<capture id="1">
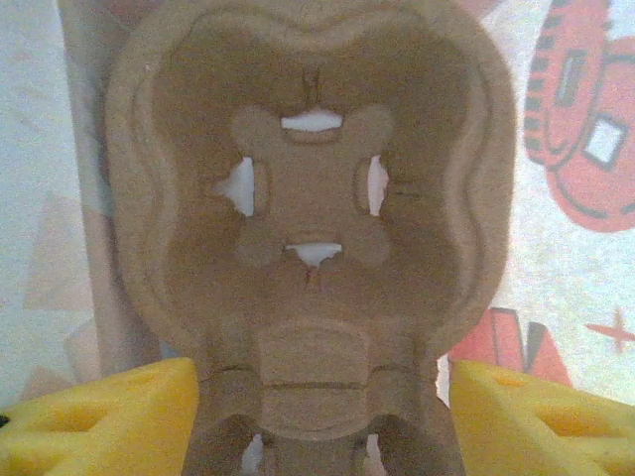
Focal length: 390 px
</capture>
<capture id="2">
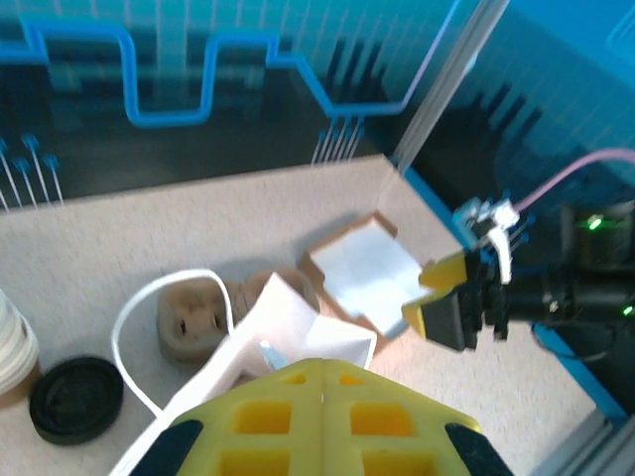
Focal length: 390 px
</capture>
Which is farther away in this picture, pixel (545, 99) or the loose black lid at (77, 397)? pixel (545, 99)
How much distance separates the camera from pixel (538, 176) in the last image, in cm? 77.1 centimetres
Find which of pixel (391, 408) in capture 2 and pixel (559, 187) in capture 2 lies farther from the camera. pixel (559, 187) in capture 2
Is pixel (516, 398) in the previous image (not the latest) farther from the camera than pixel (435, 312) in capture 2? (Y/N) N
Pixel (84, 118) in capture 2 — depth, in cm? 55.8 centimetres
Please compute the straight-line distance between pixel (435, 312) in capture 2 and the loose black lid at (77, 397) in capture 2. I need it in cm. 40.8 centimetres
